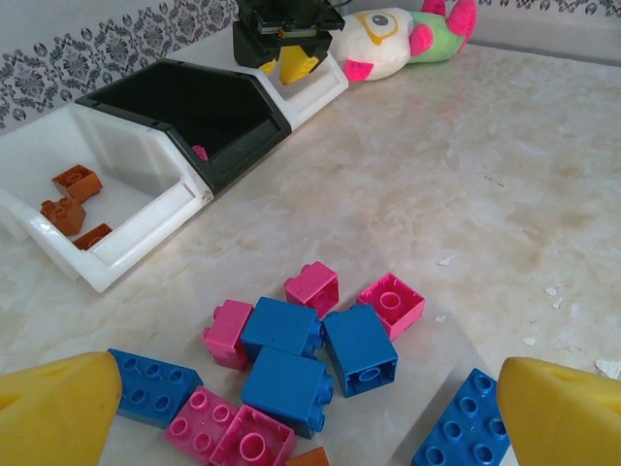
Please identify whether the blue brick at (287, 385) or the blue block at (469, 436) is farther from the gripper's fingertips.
The blue block.
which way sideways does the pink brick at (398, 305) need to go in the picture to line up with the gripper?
Left.
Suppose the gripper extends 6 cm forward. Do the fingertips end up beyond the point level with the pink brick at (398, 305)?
No.
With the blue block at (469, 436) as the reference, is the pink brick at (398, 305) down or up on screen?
Up.
